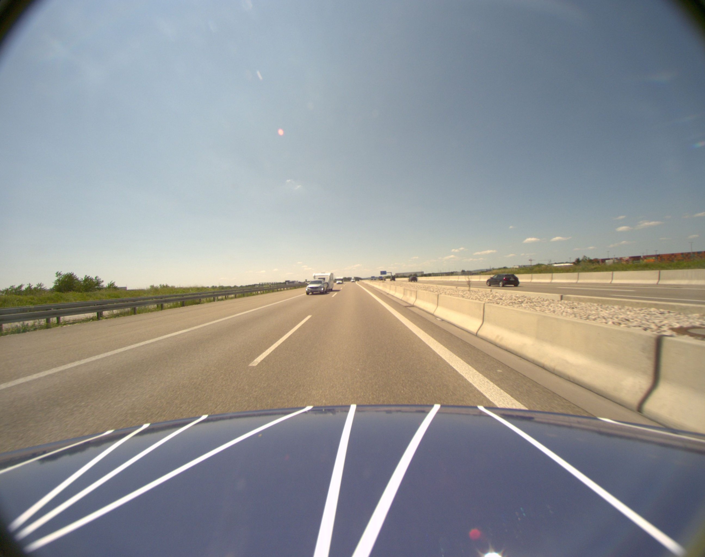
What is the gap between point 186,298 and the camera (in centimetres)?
1822

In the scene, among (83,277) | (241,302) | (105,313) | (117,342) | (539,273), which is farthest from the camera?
(83,277)

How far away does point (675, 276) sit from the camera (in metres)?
18.5

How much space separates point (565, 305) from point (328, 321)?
7394 mm

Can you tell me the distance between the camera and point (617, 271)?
74.6ft

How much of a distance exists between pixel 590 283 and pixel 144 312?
37.9m

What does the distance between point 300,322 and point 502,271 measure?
4797cm

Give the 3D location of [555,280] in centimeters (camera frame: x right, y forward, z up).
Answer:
(2419, 2972, 11)

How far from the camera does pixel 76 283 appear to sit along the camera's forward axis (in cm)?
7447

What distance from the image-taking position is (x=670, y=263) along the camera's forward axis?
21.9 m

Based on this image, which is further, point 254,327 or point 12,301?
point 12,301

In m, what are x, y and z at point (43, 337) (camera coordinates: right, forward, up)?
(-11.06, 8.83, -1.99)

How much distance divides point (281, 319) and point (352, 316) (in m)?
3.13

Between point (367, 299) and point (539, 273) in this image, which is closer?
point (367, 299)

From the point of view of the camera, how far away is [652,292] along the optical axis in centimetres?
1487

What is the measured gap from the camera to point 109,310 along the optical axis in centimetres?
1262

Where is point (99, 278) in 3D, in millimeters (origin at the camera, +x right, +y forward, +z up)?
(-81840, 79708, 894)

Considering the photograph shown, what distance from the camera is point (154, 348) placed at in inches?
262

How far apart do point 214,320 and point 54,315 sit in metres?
6.29

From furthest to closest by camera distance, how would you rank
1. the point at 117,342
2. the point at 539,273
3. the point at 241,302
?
the point at 539,273 > the point at 241,302 > the point at 117,342

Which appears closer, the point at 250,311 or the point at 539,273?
the point at 250,311

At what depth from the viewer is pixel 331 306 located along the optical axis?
1496 centimetres

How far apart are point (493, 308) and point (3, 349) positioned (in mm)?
13982
